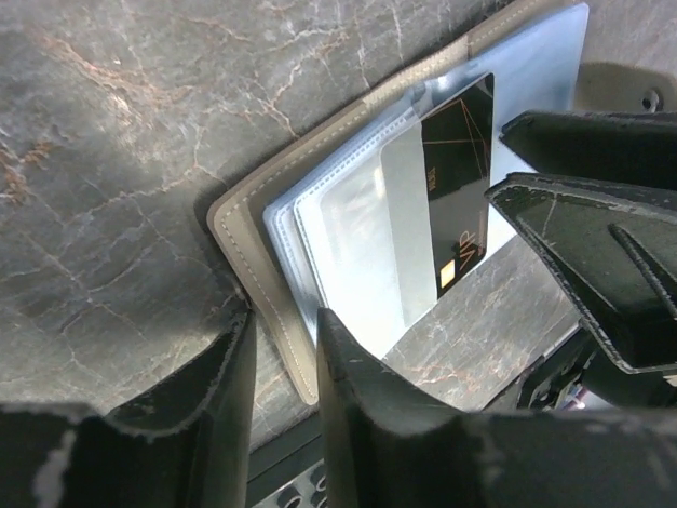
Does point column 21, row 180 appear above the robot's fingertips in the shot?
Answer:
Yes.
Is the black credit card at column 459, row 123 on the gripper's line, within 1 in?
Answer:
No.
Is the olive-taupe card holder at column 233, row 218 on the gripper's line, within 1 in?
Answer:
No.
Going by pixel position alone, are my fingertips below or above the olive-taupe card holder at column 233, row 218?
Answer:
Below.
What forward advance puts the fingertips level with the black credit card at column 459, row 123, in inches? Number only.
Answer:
2.0
